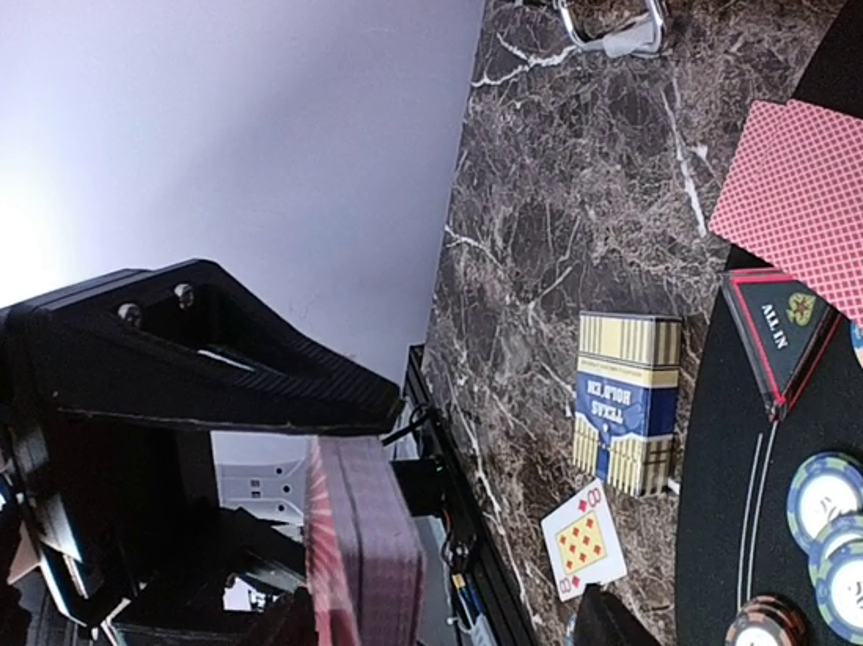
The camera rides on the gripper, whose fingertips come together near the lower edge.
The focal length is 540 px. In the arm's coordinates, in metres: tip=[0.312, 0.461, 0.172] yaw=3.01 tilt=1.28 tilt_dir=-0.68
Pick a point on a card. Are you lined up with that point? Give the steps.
Card: pixel (579, 530)
Spot straight below the gripper: (446, 620)
Error right in the picture ≈ -0.201 m, after correcting for the viewing angle (in raw pixels, the point is right of the landing spot)
Error up in the picture ≈ -0.049 m, after correcting for the viewing angle (in raw pixels, the point is above the landing spot)
Picture right, in the arm's axes = (cos(yaw), sin(yaw)) = (cos(3.01), sin(3.01)) = (-0.991, 0.131)
Picture up, in the arm's axes = (-sin(yaw), cos(yaw)) = (-0.131, -0.991)
Move = error right × picture right + error up × picture up = -0.201 × (-0.991, 0.131) + (-0.049) × (-0.131, -0.991) = (0.206, 0.022) m
New position = tip + move = (0.312, 0.461) + (0.206, 0.022) = (0.518, 0.483) m
Length of the move = √(0.206² + 0.022²) = 0.207 m
Lined up (within 0.02 m)? 0.207 ≥ 0.02, so no
